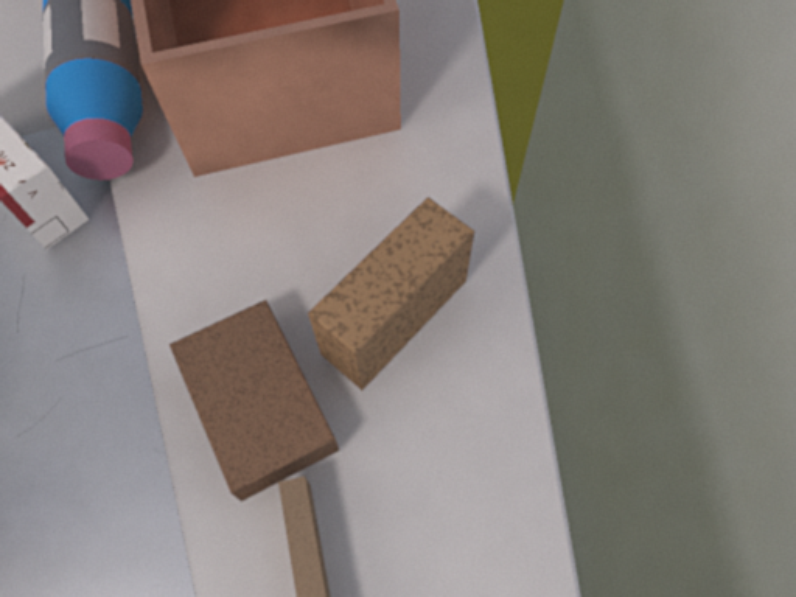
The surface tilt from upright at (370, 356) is 0°.
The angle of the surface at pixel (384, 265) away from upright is 90°.
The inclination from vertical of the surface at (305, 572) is 90°.
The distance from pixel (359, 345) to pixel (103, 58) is 19.9 centimeters.
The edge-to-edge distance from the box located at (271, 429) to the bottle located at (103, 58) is 10.0 centimeters.
